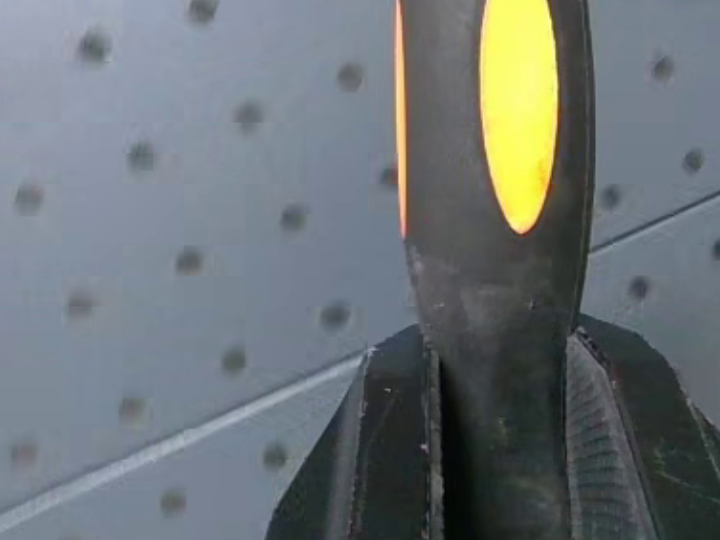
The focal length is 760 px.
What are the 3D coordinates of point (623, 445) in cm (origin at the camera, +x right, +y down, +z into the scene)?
(2.5, 1.6, 6.9)

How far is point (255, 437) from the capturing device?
200 mm

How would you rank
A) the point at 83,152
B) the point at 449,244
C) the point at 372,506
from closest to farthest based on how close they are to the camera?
the point at 372,506 < the point at 449,244 < the point at 83,152

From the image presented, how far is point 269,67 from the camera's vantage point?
0.638 ft

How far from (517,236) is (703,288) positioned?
0.149 m

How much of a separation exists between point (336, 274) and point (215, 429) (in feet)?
0.167

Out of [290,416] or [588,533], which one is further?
[290,416]

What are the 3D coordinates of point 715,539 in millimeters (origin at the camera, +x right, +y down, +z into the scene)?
(29, 22, 60)

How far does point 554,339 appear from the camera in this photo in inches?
3.44

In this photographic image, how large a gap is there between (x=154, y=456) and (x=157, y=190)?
0.068 metres

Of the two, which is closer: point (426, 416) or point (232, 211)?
point (426, 416)

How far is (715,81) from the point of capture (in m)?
0.207

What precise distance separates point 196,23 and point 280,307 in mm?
74

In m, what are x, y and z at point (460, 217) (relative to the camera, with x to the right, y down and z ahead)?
(0.012, -0.006, 0.088)

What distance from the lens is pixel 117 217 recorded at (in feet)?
0.633

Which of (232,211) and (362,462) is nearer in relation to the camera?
(362,462)

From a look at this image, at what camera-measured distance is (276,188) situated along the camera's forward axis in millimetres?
197

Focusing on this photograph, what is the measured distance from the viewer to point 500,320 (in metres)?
0.087

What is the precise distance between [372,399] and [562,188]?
0.108 feet

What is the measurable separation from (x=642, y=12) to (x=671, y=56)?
0.015 metres

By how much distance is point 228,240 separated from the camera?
0.644 ft

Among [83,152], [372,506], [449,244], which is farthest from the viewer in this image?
[83,152]

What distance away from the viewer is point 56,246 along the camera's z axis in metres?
0.192
